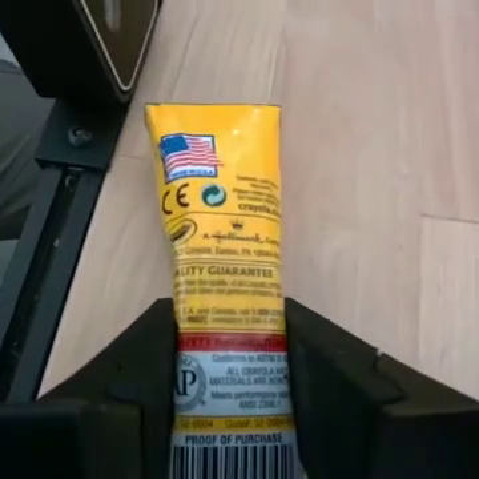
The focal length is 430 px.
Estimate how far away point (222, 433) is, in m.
0.082
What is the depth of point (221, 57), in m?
0.129
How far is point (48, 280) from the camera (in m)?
0.110
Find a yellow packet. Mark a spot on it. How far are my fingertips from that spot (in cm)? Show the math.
Where the fingertips would meet: at (224, 315), depth ≈ 10.9 cm
Yellow packet: at (214, 140), depth ≈ 10.0 cm
Ahead = object depth - fingertip depth = 10.0 - 10.9 = -0.9 cm
Right of the fingertips ≈ -0.3 cm
Down from the fingertips ≈ -4.2 cm
Straight-line distance = √(ahead² + right² + down²) = √((-0.9)² + (-0.3)² + (-4.2)²) = 4.3 cm
